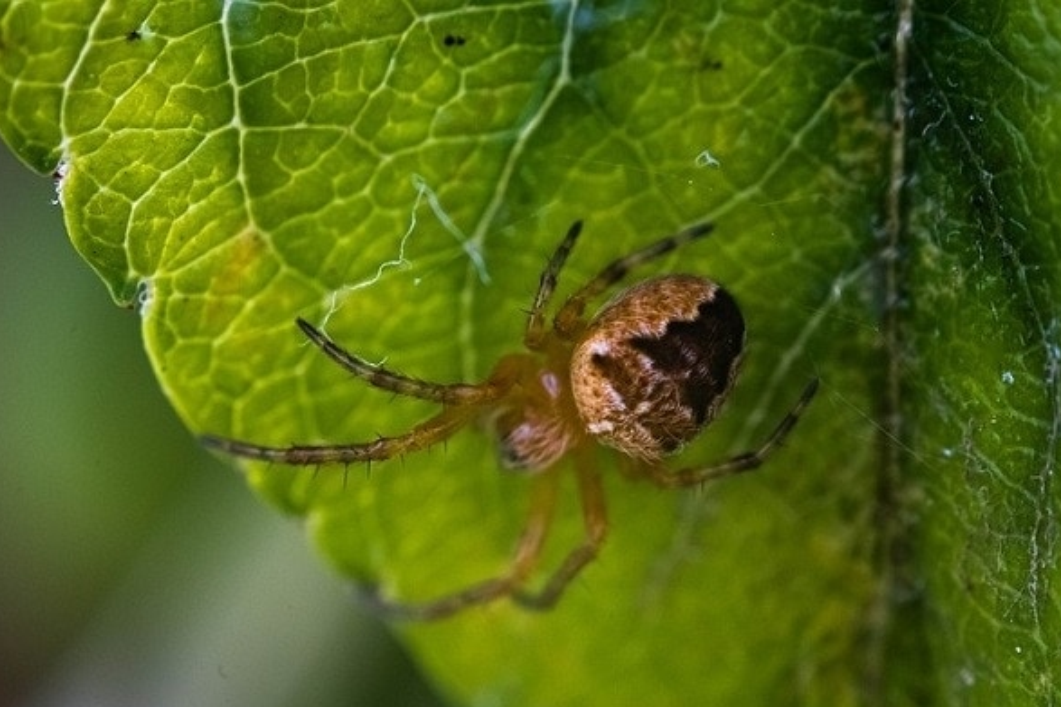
(1) What's the z-distance of the spider at pixel (570,405) from the camera (centimeters)?
Solution: About 4.9 centimetres from the camera.
